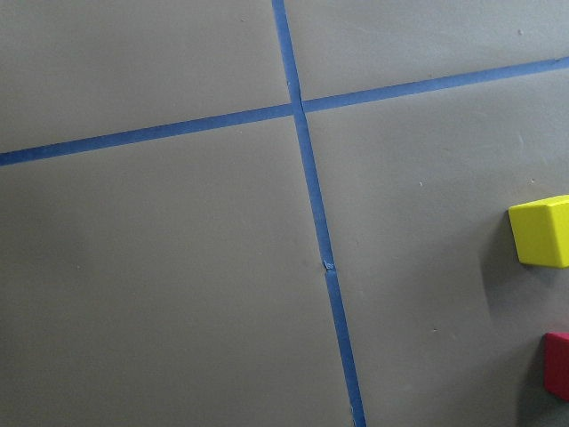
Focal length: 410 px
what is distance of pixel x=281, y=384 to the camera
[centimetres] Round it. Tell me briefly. I'd say 33 cm.
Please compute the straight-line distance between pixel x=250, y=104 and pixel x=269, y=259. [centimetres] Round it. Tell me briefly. My estimate is 13 cm.
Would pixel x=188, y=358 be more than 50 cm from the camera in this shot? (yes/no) No.
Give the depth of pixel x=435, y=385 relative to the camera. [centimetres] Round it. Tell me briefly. It's 35 cm away.
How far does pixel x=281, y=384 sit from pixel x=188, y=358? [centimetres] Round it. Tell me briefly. Estimated: 8 cm.
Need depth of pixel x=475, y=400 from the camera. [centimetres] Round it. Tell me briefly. 35 cm from the camera.
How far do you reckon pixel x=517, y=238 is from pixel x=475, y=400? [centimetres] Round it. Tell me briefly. About 14 cm, straight-line.
